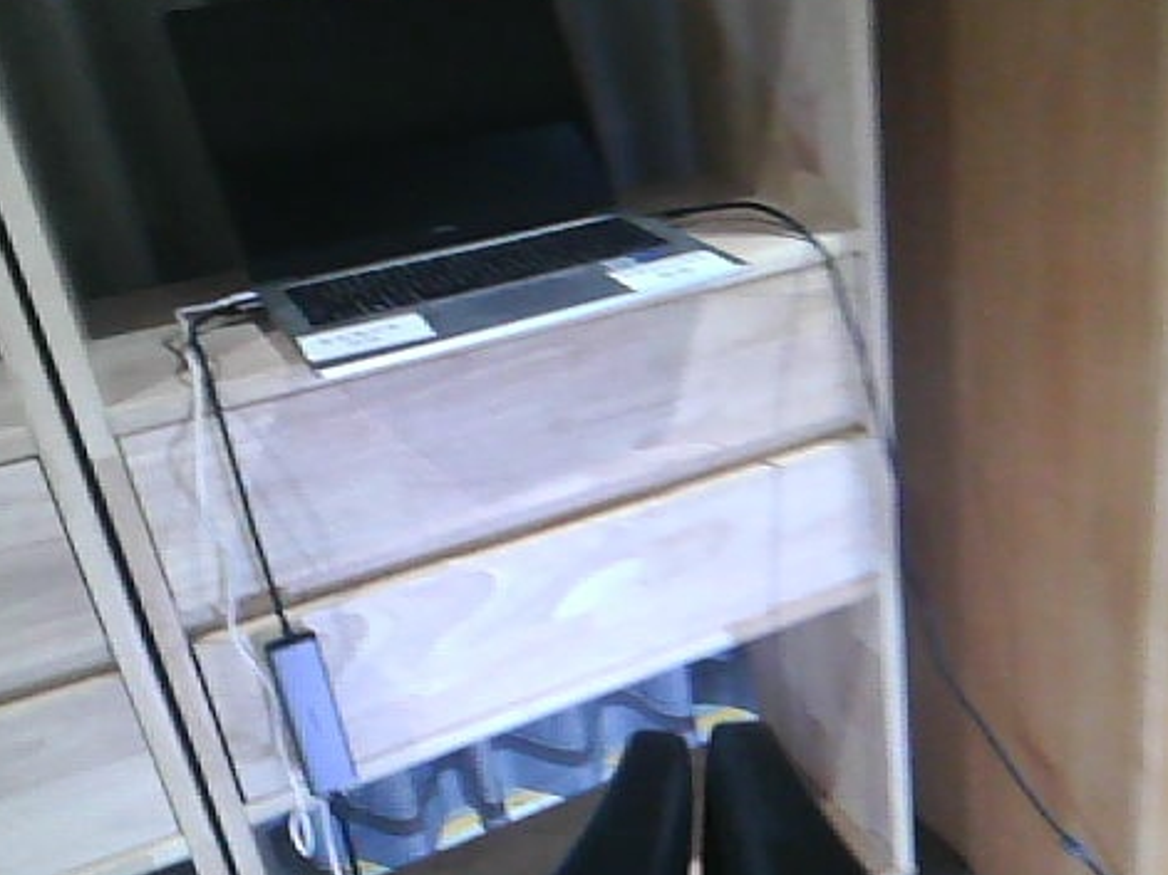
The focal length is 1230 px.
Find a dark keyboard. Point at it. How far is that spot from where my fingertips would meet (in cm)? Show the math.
Where the fingertips would meet: pixel (702, 817), depth ≈ 12.0 cm
Dark keyboard: pixel (338, 298), depth ≈ 88.0 cm
Forward = object depth - fingertip depth = 88.0 - 12.0 = 76.0 cm
Right of the fingertips ≈ -25.8 cm
Down from the fingertips ≈ -18.1 cm
Distance = √(forward² + right² + down²) = √(76.0² + (-25.8)² + (-18.1)²) = 82.3 cm
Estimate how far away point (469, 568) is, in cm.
91.6
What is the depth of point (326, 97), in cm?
98.1
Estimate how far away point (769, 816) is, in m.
0.097
